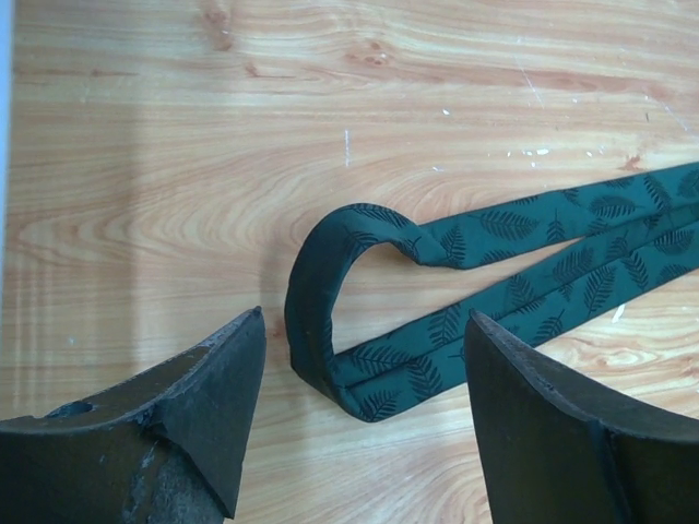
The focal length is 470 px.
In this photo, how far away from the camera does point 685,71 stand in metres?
0.361

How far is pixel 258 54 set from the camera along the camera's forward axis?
26.4 cm

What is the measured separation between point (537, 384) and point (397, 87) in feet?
0.766

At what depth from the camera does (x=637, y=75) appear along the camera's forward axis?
0.345 meters

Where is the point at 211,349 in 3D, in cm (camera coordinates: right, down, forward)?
(-3.1, 2.0, 10.7)

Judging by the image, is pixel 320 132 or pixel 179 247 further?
pixel 320 132

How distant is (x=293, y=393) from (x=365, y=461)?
0.048 m

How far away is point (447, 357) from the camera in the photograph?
0.246 m

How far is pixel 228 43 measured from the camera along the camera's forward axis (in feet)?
0.858

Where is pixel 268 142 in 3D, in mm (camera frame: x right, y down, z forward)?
(-43, -63, 253)

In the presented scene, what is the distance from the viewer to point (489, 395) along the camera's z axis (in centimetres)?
11.5

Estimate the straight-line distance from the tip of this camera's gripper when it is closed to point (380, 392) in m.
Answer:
0.092

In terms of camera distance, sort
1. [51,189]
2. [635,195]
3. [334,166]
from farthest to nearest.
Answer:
1. [635,195]
2. [334,166]
3. [51,189]

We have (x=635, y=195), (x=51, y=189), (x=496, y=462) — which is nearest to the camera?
(x=496, y=462)

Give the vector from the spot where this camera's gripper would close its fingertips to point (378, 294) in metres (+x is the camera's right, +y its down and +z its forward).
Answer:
(0.011, -0.002, 0.099)

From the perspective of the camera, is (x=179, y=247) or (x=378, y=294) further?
(x=378, y=294)

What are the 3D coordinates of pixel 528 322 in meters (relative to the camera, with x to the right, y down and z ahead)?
(0.101, 0.034, 0.262)

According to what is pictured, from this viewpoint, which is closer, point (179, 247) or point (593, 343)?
point (179, 247)

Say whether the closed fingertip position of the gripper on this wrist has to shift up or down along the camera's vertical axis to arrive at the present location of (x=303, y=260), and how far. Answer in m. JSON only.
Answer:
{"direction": "up", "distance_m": 0.019}

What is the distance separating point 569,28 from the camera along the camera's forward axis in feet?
1.104

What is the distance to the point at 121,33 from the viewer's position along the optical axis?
0.246 meters

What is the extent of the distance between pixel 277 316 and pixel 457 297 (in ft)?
0.324

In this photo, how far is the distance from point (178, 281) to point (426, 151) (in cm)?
15.5

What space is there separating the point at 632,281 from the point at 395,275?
0.158 metres

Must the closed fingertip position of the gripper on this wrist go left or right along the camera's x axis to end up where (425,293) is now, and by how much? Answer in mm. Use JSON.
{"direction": "right", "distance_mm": 37}

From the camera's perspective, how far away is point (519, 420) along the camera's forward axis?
9.5 centimetres

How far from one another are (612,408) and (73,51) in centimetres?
27.3
